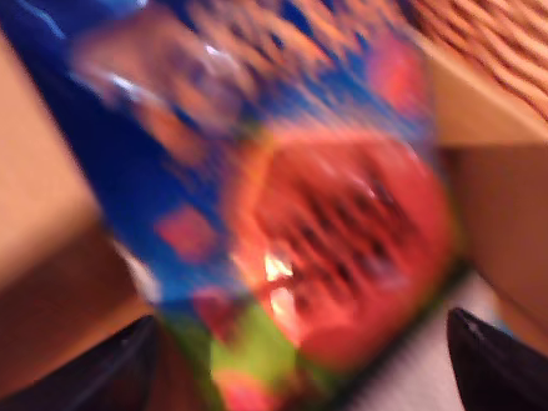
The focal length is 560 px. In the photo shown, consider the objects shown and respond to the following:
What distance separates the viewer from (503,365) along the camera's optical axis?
10.3 cm

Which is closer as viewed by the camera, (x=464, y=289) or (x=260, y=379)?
(x=260, y=379)

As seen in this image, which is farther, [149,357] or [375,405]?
[375,405]

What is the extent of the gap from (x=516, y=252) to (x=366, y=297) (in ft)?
0.17

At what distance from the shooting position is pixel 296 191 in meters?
0.14

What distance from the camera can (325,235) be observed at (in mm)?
148

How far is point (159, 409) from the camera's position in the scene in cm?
16.0

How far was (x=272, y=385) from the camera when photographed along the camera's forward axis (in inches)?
5.70

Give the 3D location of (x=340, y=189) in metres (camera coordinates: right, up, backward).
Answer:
(0.017, 0.004, -0.147)

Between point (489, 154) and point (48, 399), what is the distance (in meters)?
0.12

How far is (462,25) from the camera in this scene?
0.21m

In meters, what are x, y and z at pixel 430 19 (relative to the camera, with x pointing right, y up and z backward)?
(0.061, 0.073, -0.221)

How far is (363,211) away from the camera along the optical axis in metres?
0.15

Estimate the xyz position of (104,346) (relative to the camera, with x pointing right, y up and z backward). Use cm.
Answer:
(-3.4, -2.8, -11.3)

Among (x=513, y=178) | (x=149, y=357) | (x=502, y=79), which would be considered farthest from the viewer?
(x=502, y=79)

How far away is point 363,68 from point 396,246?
4.9cm

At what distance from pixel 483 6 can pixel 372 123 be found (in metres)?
0.08

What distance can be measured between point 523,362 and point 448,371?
0.08 m

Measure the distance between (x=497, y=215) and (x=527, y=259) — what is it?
0.053 feet

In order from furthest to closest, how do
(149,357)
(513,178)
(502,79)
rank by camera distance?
(502,79)
(513,178)
(149,357)

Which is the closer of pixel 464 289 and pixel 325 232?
pixel 325 232

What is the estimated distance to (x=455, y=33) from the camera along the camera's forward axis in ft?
0.70

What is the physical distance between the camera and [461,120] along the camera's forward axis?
15.9 centimetres
